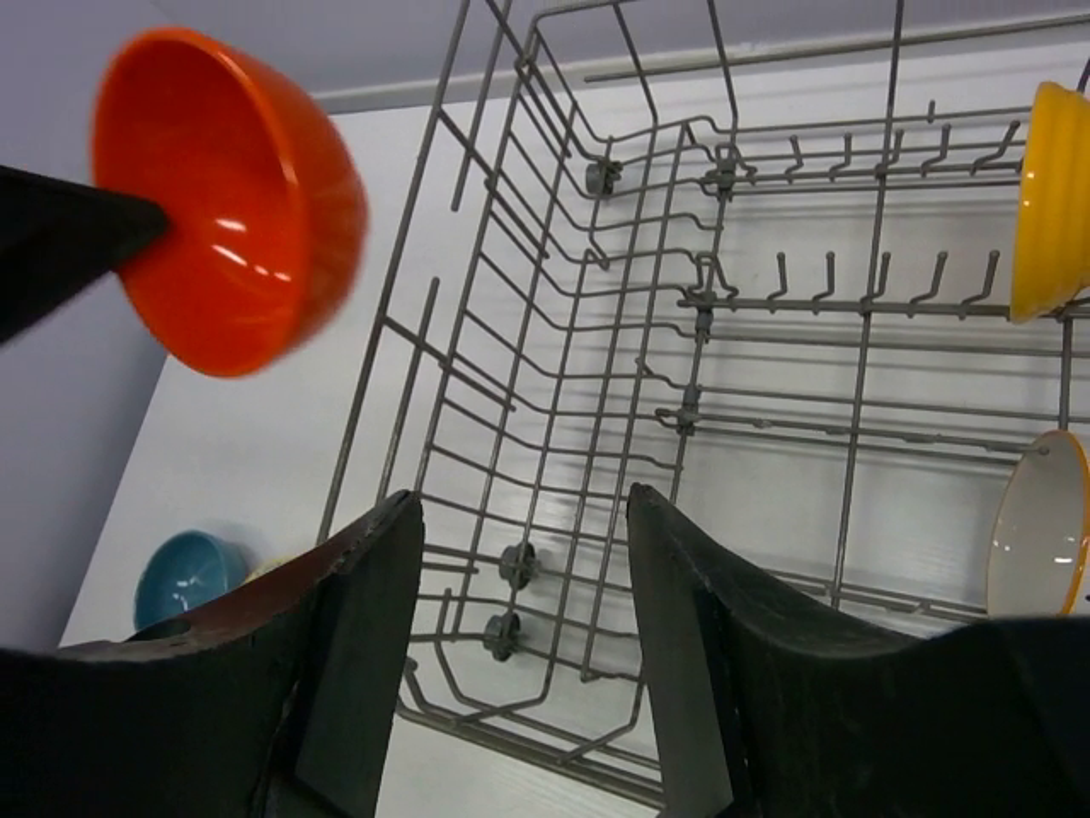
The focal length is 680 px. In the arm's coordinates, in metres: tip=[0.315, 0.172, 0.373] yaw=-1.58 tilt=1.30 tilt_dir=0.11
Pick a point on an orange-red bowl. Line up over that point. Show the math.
Orange-red bowl: at (210, 135)
Spot straight below the gripper: (753, 627)
Error right in the image ≈ -0.122 m
Error up in the image ≈ 0.149 m
Image right, in the arm's axes = (cos(yaw), sin(yaw)) = (cos(-1.58), sin(-1.58)) = (-0.009, -1.000)
Image up, in the arm's axes = (-sin(yaw), cos(yaw)) = (1.000, -0.009)
Move = error right × image right + error up × image up = -0.122 × (-0.009, -1.000) + 0.149 × (1.000, -0.009) = (0.150, 0.121) m
Target = tip + move = (0.315, 0.172) + (0.150, 0.121) = (0.465, 0.293) m
Length of the move = √(0.150² + 0.121²) = 0.193 m
Lined up before moving (within 0.02 m)? 0.193 ≥ 0.02, so no
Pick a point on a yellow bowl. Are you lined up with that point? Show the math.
Yellow bowl: at (1049, 276)
Spot straight below the gripper: (753, 627)
Error right in the image ≈ 0.180 m
Error up in the image ≈ 0.146 m
Image right, in the arm's axes = (cos(yaw), sin(yaw)) = (cos(-1.58), sin(-1.58)) = (-0.009, -1.000)
Image up, in the arm's axes = (-sin(yaw), cos(yaw)) = (1.000, -0.009)
Move = error right × image right + error up × image up = 0.180 × (-0.009, -1.000) + 0.146 × (1.000, -0.009) = (0.144, -0.181) m
Target = tip + move = (0.315, 0.172) + (0.144, -0.181) = (0.459, -0.009) m
Length of the move = √(0.144² + (-0.181)²) = 0.231 m
Lined up (within 0.02 m)? 0.231 ≥ 0.02, so no
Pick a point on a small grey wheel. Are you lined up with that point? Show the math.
Small grey wheel: at (501, 631)
Spot straight below the gripper: (753, 627)
Error right in the image ≈ -0.174 m
Error up in the image ≈ 0.004 m
Image right, in the arm's axes = (cos(yaw), sin(yaw)) = (cos(-1.58), sin(-1.58)) = (-0.009, -1.000)
Image up, in the arm's axes = (-sin(yaw), cos(yaw)) = (1.000, -0.009)
Move = error right × image right + error up × image up = -0.174 × (-0.009, -1.000) + 0.004 × (1.000, -0.009) = (0.006, 0.174) m
Target = tip + move = (0.315, 0.172) + (0.006, 0.174) = (0.321, 0.346) m
Length of the move = √(0.006² + 0.174²) = 0.174 m
Lined up (within 0.02 m)? 0.174 ≥ 0.02, so no
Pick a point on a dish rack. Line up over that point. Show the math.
Dish rack: at (724, 302)
Spot straight below the gripper: (753, 627)
Error right in the image ≈ 0.014 m (measured in the arm's xy plane; from this camera angle, the point appears left of the landing spot)
Error up in the image ≈ 0.218 m
Image right, in the arm's axes = (cos(yaw), sin(yaw)) = (cos(-1.58), sin(-1.58)) = (-0.009, -1.000)
Image up, in the arm's axes = (-sin(yaw), cos(yaw)) = (1.000, -0.009)
Move = error right × image right + error up × image up = 0.014 × (-0.009, -1.000) + 0.218 × (1.000, -0.009) = (0.218, -0.016) m
Target = tip + move = (0.315, 0.172) + (0.218, -0.016) = (0.533, 0.156) m
Length of the move = √(0.218² + (-0.016)²) = 0.219 m
Lined up before moving (within 0.02 m)? 0.219 ≥ 0.02, so no
